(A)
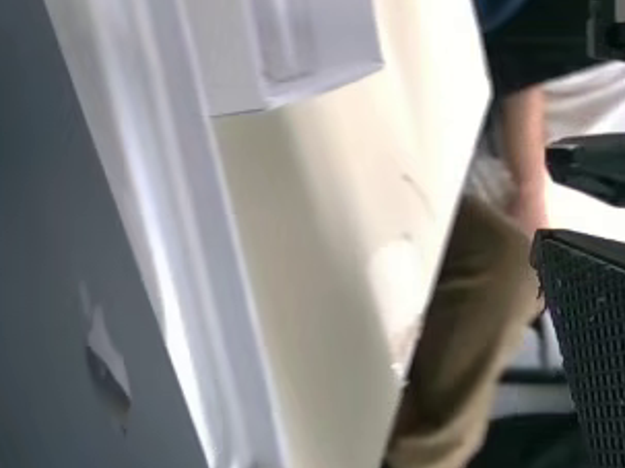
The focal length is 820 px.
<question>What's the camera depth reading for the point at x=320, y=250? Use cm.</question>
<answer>27.0</answer>
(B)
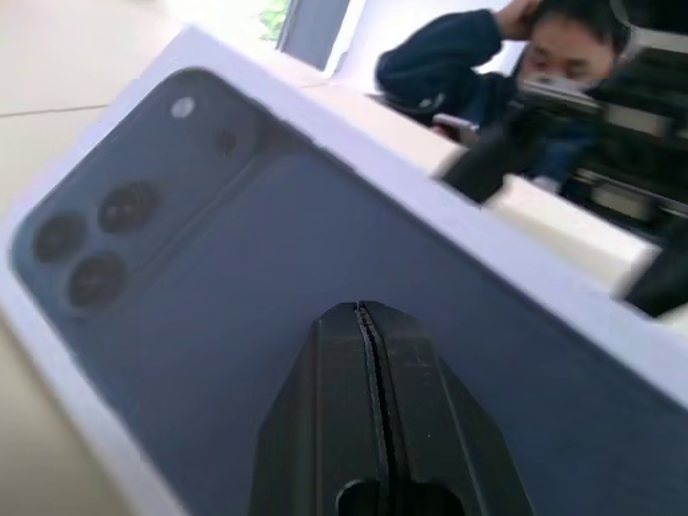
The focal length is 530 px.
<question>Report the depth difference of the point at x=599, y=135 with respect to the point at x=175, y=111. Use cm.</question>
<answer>4.6</answer>
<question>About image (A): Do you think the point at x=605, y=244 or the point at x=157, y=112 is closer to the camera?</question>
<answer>point at x=605, y=244</answer>
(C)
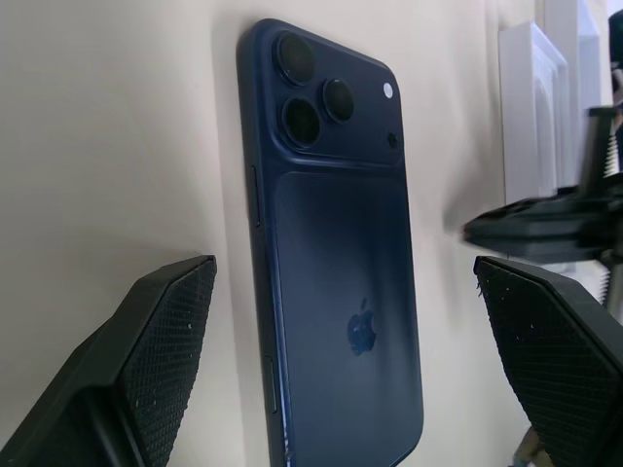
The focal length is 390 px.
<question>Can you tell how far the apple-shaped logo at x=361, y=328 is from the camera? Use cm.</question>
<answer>13.4</answer>
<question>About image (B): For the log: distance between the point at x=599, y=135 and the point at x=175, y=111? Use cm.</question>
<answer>14.1</answer>
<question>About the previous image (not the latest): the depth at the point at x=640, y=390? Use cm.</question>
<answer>9.0</answer>
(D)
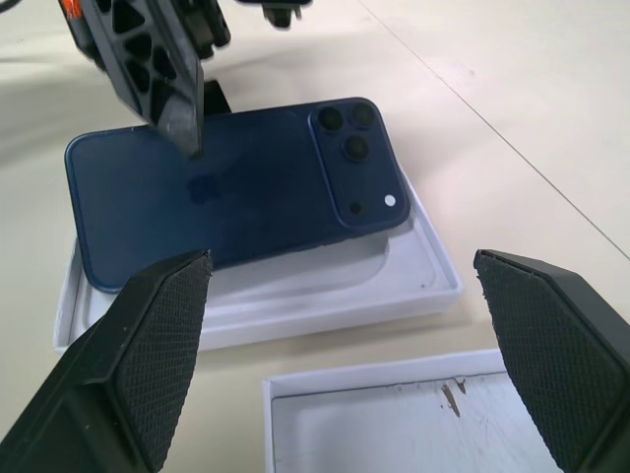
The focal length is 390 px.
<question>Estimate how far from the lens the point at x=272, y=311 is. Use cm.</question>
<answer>17.7</answer>
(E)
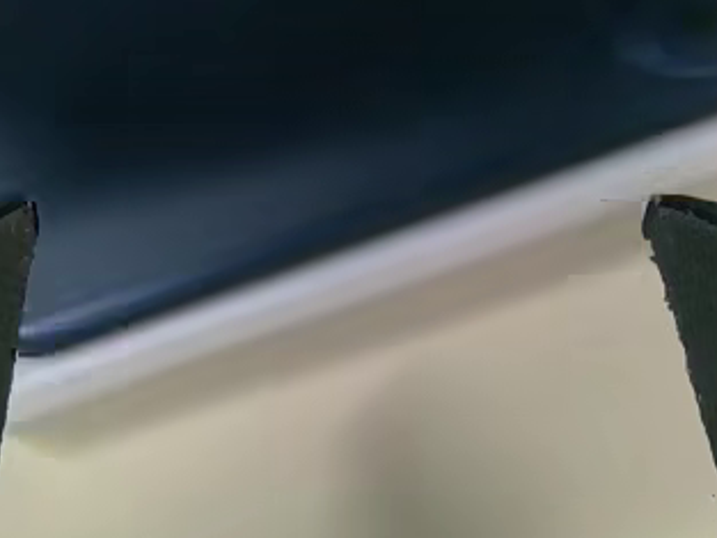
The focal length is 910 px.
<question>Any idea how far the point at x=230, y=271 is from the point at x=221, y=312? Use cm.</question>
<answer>0.8</answer>
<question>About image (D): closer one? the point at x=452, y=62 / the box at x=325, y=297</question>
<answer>box at x=325, y=297</answer>
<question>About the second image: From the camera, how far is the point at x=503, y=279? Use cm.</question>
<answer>10.4</answer>
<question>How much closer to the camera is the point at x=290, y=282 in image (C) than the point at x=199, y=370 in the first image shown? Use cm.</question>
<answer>7.2</answer>
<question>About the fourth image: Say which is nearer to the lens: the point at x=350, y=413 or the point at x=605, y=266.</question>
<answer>point at x=350, y=413</answer>
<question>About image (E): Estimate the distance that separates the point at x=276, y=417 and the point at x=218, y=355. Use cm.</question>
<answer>1.4</answer>
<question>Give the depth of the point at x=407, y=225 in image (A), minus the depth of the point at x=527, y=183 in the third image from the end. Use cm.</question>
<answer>14.3</answer>
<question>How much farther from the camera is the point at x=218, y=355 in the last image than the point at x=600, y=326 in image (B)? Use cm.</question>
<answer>5.3</answer>
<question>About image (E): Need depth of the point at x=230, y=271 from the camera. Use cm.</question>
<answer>14.3</answer>
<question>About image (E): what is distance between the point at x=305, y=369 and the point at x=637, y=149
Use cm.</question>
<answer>6.3</answer>
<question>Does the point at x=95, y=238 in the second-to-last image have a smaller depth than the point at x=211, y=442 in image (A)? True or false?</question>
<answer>true</answer>
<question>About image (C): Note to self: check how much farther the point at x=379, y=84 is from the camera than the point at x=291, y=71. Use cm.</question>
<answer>3.2</answer>
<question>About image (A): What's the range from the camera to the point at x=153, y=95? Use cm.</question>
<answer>16.9</answer>
